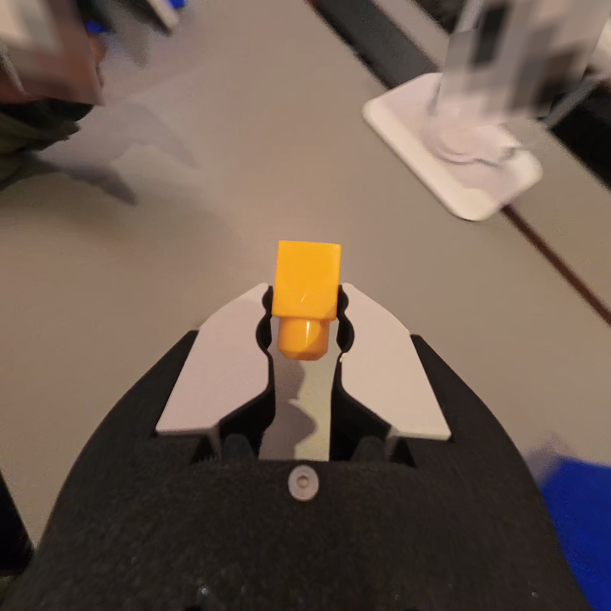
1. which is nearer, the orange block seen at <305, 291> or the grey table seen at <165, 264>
Pretty sure it's the orange block.
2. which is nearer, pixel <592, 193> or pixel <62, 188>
Pretty sure it's pixel <62, 188>.
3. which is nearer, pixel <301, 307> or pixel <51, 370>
Pretty sure it's pixel <301, 307>.
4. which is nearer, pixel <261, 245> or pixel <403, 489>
Pretty sure it's pixel <403, 489>.
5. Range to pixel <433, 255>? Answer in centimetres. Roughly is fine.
Maybe 31 centimetres.
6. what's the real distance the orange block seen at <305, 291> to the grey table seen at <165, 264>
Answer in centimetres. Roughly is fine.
~21 centimetres
